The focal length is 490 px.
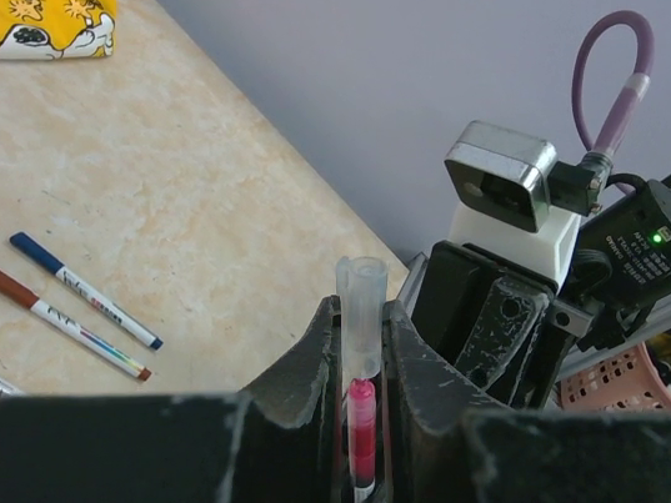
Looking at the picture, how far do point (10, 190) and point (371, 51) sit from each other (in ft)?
1.600

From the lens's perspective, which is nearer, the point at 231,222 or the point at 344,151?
the point at 231,222

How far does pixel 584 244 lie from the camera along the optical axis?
0.257m

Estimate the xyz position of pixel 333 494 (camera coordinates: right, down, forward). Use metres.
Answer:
(0.000, 0.047, 0.094)

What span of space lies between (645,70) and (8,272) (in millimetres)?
430

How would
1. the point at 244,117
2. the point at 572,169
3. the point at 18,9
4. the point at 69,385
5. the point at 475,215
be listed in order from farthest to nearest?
the point at 244,117
the point at 18,9
the point at 69,385
the point at 475,215
the point at 572,169

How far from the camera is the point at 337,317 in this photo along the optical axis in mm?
128

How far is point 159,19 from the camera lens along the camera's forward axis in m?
0.711

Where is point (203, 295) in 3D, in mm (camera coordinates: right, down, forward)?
(-129, 43, 485)

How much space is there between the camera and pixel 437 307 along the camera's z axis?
0.219 metres

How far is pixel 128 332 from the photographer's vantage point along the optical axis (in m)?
0.413

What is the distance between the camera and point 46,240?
1.357ft

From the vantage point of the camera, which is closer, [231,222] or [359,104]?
[231,222]

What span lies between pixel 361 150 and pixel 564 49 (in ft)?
1.035

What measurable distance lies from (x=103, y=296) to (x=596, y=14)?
0.634m

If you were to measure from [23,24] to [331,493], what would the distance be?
1.815 feet

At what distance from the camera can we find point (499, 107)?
0.667 m

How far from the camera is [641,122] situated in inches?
24.19

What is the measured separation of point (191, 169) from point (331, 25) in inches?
12.14

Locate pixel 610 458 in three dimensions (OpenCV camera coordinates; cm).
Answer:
(1.8, 1.3, 3.0)

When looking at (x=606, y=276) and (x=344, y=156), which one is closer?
(x=606, y=276)

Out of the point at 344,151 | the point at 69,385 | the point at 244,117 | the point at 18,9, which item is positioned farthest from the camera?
the point at 344,151

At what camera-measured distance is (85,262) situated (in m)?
0.424
